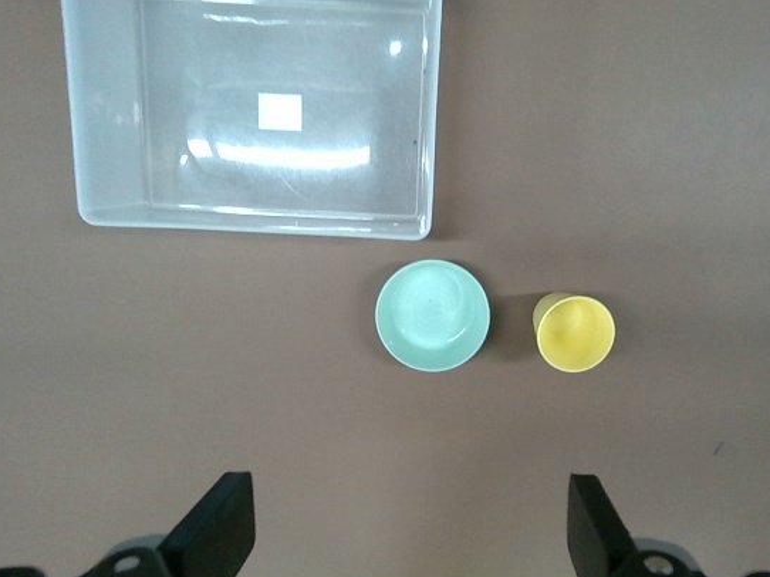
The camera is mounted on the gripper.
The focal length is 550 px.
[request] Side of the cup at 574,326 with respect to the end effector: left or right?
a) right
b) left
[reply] a)
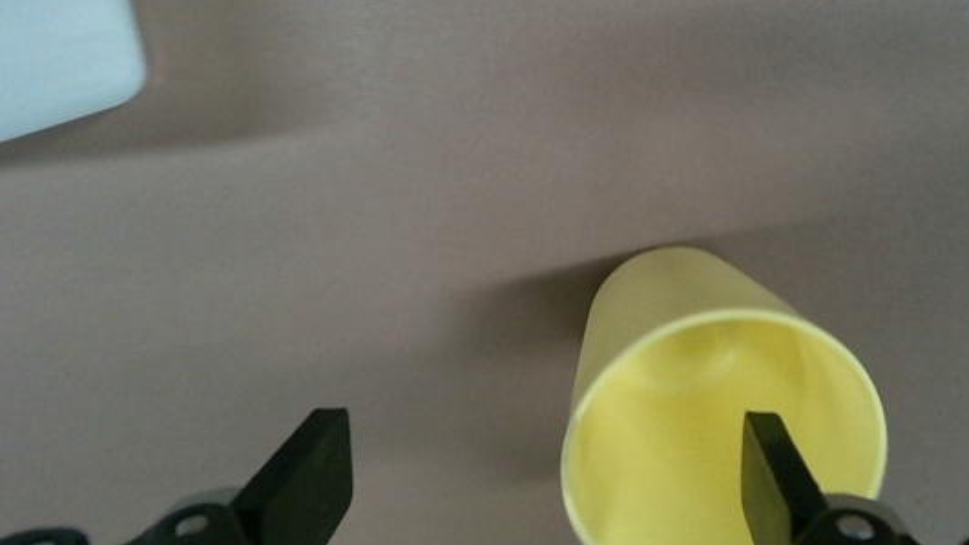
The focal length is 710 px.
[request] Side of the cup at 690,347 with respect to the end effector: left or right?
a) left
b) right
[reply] b)
